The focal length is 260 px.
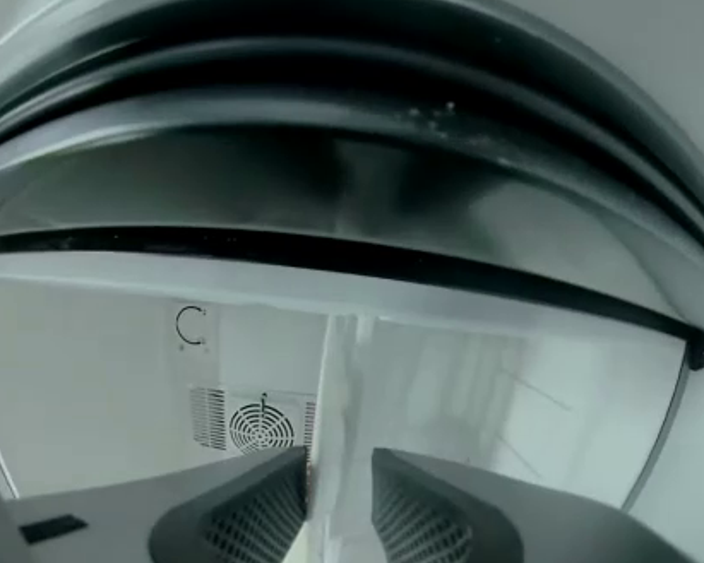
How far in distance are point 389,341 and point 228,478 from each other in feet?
0.777

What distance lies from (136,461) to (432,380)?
1.220 ft

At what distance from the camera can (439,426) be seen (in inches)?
11.10

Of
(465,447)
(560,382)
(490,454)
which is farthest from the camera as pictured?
(465,447)

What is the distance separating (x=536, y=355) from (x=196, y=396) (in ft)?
1.225

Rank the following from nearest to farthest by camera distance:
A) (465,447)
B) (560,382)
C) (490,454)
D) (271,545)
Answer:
(271,545) < (560,382) < (490,454) < (465,447)

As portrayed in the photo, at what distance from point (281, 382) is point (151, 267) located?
0.238m

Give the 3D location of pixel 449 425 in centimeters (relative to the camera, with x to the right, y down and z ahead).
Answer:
(12.6, 17.7, 28.1)

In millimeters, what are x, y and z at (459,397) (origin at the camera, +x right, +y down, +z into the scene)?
(134, 138, 280)

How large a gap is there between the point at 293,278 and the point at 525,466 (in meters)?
0.251

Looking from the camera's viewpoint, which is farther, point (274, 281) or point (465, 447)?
point (465, 447)

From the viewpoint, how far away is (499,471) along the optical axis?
0.629ft

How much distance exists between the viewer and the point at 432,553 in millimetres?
53

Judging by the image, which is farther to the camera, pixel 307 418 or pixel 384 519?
pixel 307 418

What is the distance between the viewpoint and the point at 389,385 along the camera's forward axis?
28.2cm

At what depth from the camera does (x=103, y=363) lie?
0.187 metres

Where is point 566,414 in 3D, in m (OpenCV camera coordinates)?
(0.164, 0.093, 0.146)

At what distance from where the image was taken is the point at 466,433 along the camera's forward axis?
0.261m

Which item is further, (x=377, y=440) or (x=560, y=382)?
(x=377, y=440)

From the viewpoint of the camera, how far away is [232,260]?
0.068 m

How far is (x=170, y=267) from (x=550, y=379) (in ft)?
0.835

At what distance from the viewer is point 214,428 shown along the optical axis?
0.268 metres

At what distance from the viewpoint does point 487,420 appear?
23.4 cm
